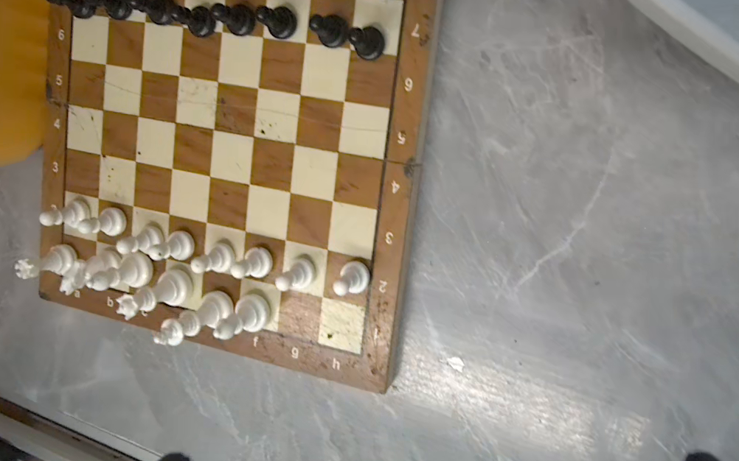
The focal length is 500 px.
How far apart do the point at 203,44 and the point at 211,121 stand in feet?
0.132

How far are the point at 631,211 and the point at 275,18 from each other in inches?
8.02

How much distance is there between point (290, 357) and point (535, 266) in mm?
146

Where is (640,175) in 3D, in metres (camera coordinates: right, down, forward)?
(0.134, -0.025, 0.228)

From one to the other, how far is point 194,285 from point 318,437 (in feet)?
0.373

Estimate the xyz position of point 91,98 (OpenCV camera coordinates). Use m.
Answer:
(-0.164, -0.076, 0.320)

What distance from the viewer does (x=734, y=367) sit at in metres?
0.226

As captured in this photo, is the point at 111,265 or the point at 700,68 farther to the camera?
the point at 111,265

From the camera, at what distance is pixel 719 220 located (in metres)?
0.218

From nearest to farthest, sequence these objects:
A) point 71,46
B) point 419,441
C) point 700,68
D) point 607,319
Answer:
1. point 700,68
2. point 607,319
3. point 419,441
4. point 71,46

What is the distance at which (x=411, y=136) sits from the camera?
252mm

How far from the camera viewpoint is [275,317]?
29.7 centimetres

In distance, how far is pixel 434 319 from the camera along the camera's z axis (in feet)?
0.915

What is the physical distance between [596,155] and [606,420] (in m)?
0.131

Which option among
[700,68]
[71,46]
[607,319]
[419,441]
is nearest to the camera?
[700,68]

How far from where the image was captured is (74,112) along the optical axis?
326mm

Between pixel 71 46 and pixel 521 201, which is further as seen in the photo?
pixel 71 46

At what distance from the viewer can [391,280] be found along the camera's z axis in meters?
0.267

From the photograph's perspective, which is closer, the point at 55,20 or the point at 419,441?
the point at 419,441

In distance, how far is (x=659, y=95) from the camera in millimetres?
219

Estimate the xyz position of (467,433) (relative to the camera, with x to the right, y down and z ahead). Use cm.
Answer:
(5.7, 10.6, 28.2)

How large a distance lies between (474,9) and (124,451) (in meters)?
0.359

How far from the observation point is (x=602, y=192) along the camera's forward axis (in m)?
0.236
